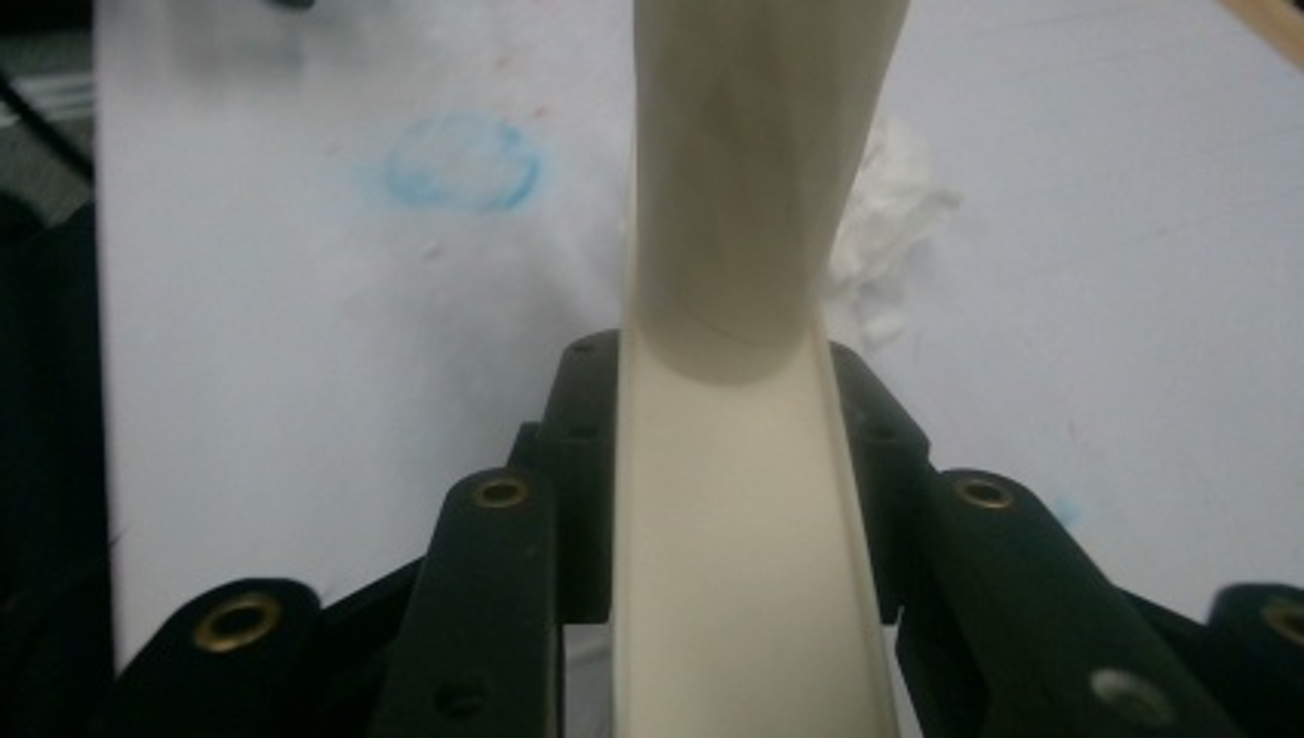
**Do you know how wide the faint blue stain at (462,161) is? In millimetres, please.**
50 millimetres

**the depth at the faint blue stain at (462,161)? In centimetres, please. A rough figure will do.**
22 centimetres

